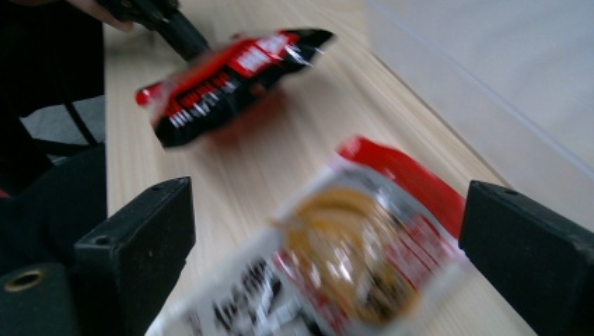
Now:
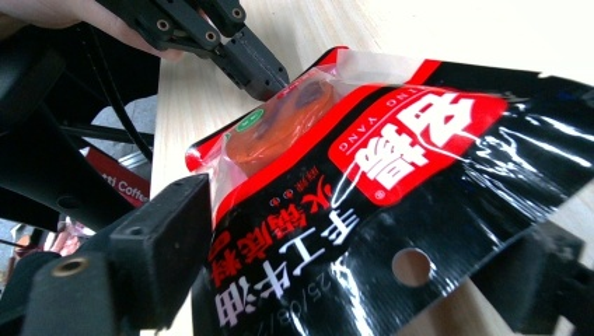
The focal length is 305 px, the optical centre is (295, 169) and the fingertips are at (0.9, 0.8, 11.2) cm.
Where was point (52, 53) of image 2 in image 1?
[13, 23]
